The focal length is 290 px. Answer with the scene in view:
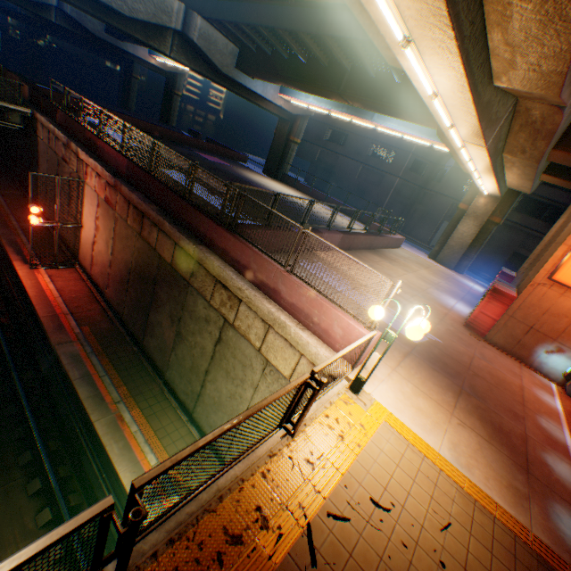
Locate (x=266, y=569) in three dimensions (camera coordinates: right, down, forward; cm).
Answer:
(-20, 289, 290)

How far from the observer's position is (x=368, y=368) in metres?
5.52

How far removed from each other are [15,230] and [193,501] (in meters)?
21.2

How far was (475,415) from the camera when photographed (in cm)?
668

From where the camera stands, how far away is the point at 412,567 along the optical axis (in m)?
3.42

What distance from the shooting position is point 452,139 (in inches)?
424

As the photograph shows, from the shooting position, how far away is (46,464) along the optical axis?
8.76 metres

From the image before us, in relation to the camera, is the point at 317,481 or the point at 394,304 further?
the point at 394,304

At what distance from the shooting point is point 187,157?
79.6ft

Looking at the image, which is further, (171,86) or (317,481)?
(171,86)

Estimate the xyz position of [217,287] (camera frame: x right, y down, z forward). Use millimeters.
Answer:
(-2109, 69, 8820)

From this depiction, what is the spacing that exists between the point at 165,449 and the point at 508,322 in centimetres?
1335

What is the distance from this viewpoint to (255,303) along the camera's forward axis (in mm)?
7641

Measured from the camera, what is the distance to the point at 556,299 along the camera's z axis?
1011 cm

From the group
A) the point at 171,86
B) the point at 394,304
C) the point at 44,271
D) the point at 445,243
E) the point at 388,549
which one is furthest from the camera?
the point at 171,86

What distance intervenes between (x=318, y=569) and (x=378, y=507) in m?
1.25

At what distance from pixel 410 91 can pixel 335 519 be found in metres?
18.8

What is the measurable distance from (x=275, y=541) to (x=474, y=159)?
15008 mm

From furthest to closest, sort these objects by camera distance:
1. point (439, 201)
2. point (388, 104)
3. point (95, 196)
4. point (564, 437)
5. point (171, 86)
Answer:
point (171, 86) → point (439, 201) → point (388, 104) → point (95, 196) → point (564, 437)

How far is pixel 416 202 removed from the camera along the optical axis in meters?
37.3

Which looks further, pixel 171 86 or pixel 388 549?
pixel 171 86

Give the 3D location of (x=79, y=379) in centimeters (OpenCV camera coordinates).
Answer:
(-760, 348, 1055)

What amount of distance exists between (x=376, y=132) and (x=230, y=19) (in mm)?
24555
